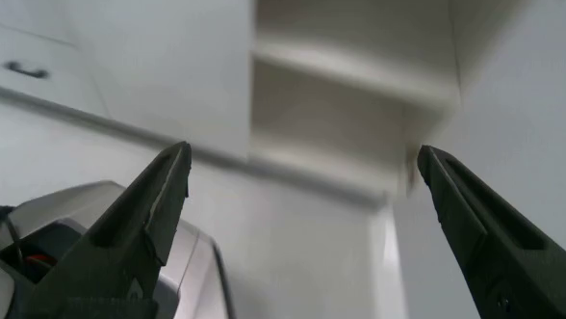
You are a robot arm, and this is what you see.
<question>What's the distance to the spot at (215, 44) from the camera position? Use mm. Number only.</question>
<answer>572</answer>
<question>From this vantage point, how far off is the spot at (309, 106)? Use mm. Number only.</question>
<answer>873</answer>
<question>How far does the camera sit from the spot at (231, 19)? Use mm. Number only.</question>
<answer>524</answer>
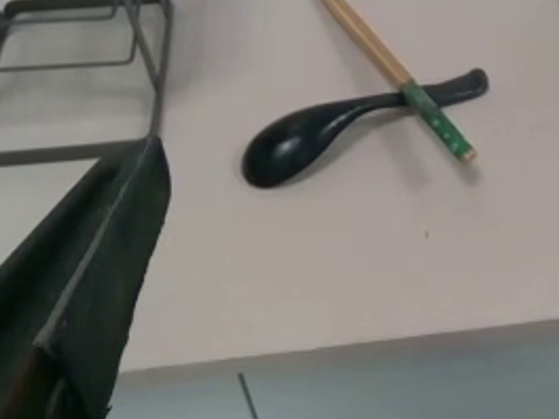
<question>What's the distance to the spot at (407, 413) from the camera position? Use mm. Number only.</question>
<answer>449</answer>
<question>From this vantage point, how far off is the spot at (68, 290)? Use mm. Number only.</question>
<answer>93</answer>
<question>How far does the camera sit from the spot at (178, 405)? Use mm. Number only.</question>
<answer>402</answer>
